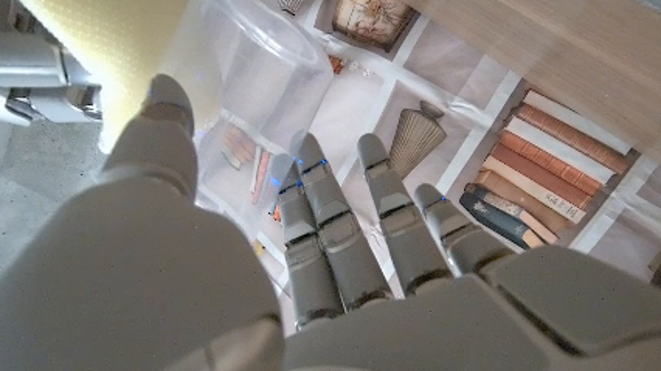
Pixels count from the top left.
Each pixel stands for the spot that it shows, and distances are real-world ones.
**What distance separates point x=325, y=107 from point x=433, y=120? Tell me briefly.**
distance from point x=325, y=107 to point x=433, y=120 is roughly 18.7 centimetres

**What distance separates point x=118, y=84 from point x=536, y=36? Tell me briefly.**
distance from point x=118, y=84 to point x=536, y=36 is roughly 33.6 centimetres

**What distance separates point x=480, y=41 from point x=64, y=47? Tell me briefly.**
distance from point x=480, y=41 to point x=64, y=47 is roughly 42.7 centimetres

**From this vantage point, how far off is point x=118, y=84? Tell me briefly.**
Point x=118, y=84 appears at a camera distance of 15.4 centimetres.

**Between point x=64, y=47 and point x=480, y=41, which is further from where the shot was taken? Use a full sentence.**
Comparing point x=64, y=47 and point x=480, y=41, the more distant object is point x=480, y=41.

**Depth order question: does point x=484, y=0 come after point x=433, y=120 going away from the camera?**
No.

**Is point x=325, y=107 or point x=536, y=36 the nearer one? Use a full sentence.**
Comparing how far point x=325, y=107 and point x=536, y=36 are from the camera, the nearer is point x=536, y=36.

